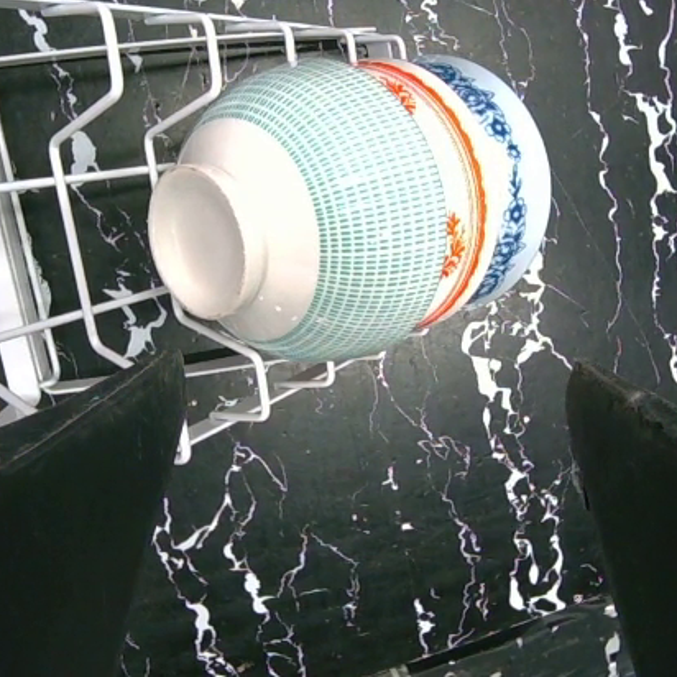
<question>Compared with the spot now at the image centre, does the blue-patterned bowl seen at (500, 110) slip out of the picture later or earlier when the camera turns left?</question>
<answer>earlier</answer>
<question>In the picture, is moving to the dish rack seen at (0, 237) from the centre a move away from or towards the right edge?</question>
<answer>away from</answer>
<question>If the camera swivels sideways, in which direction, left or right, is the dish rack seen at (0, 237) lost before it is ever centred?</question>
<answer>right</answer>
